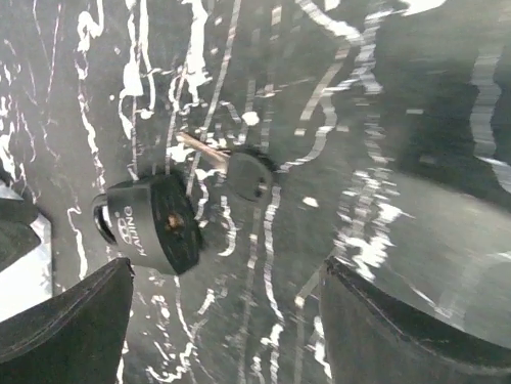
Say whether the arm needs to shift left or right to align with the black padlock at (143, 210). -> I'm going with left.
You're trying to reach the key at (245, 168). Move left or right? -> Right!
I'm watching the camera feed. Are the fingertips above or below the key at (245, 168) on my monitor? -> The fingertips appear below the key at (245, 168) in the camera image.
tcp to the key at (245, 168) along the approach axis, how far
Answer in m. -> Roughly 0.074m.
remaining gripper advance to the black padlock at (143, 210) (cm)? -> Approximately 7.4cm.
